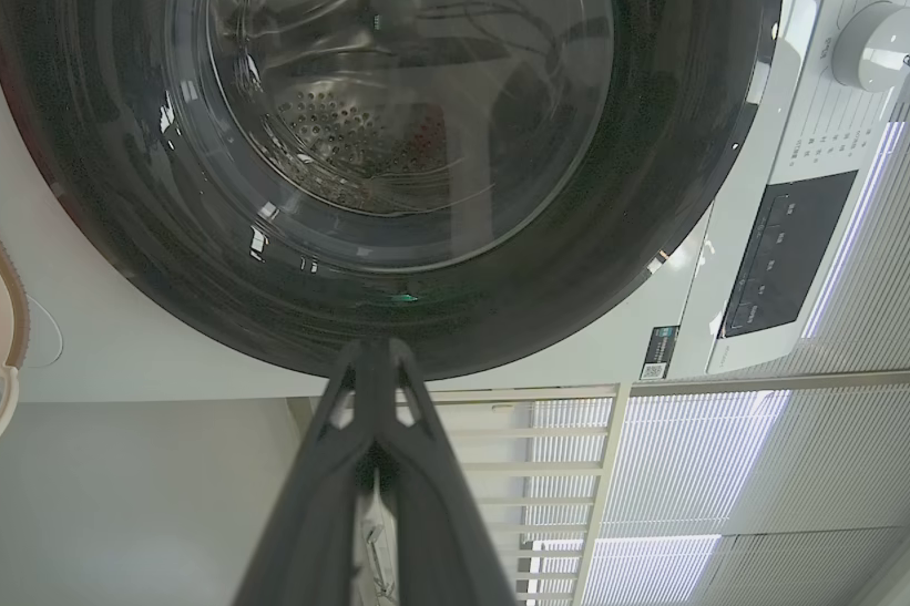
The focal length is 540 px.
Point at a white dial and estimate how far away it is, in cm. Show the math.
Position in the image: (881, 41)
Edge pixels: (867, 90), (891, 3)
Span in the image = sqrt((891 - 867)^2 + (90 - 3)^2) = 90 px
Real span: about 5.5 cm
Distance from the camera = focal length * real span / span in the image = 540 * 5.5 / 90 = 33.0 cm
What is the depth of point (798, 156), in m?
0.378
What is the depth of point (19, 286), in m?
0.449
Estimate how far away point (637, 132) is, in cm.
36.4
